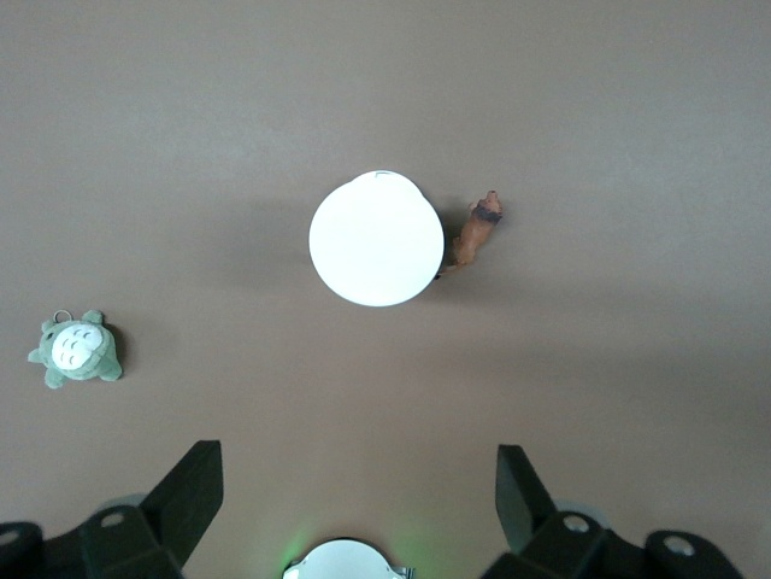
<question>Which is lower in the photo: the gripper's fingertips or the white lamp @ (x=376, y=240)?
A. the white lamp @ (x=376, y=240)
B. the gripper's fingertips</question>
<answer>B</answer>
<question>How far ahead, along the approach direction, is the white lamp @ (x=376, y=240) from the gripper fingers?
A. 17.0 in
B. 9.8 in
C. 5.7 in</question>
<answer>B</answer>
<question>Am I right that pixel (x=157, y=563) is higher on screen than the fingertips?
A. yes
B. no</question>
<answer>B</answer>
